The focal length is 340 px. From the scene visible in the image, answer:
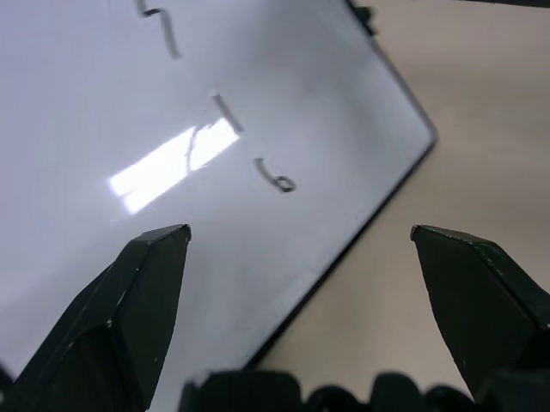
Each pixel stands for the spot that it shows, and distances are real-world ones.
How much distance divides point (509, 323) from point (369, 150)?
0.573 feet

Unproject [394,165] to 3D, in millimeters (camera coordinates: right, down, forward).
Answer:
(84, -30, 237)

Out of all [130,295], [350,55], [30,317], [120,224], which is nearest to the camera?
[130,295]

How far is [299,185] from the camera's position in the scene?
191mm

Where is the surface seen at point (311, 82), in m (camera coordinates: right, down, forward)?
(0.023, -0.080, 0.215)

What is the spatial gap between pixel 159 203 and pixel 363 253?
0.377 ft

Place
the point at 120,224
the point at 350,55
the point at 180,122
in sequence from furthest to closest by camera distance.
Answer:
the point at 350,55 > the point at 180,122 > the point at 120,224

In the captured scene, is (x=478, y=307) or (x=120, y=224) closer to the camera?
(x=478, y=307)

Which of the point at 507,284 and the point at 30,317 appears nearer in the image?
the point at 507,284

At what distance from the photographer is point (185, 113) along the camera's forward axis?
0.167 metres

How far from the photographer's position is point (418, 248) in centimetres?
10.4

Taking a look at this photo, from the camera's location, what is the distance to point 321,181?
0.655 feet

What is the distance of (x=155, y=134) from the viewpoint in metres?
0.157

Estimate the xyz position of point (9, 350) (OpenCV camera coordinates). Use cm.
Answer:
(-8.9, 4.9, 11.2)

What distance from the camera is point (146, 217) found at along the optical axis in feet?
0.475

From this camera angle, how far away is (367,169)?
222 mm

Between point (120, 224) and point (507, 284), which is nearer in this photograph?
point (507, 284)

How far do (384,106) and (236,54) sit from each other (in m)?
0.118

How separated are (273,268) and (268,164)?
5.6cm

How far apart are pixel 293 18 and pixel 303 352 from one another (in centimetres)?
20.4

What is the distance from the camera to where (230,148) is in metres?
0.175

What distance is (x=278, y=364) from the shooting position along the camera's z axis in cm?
15.4
